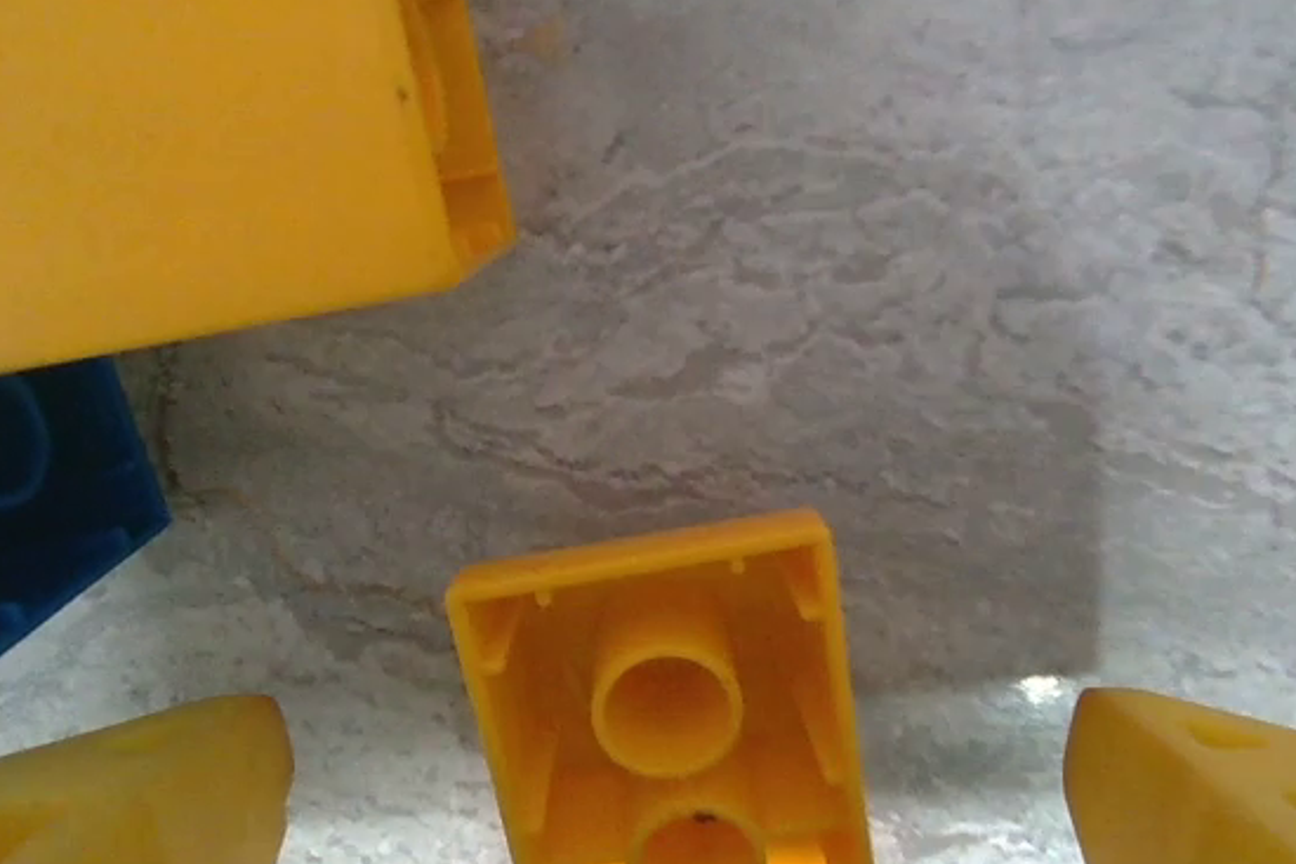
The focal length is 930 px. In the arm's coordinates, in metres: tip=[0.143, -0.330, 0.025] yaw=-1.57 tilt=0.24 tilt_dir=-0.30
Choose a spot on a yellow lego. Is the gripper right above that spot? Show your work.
Yellow lego: pixel (660, 693)
Where the gripper would land: (672, 744)
Error right in the picture ≈ -0.002 m
Error up in the picture ≈ 0.010 m
Picture right, in the arm's axes = (cos(yaw), sin(yaw)) = (cos(-1.57), sin(-1.57)) = (0.001, -1.000)
Picture up, in the arm's axes = (-sin(yaw), cos(yaw)) = (1.000, 0.001)
Move = error right × picture right + error up × picture up = -0.002 × (0.001, -1.000) + 0.010 × (1.000, 0.001) = (0.010, 0.002) m
New position = tip + move = (0.143, -0.330) + (0.010, 0.002) = (0.153, -0.328) m
Distance to move = √(0.010² + 0.002²) = 0.010 m
Lined up (within 0.02 m)? 0.010 < 0.02, so yes
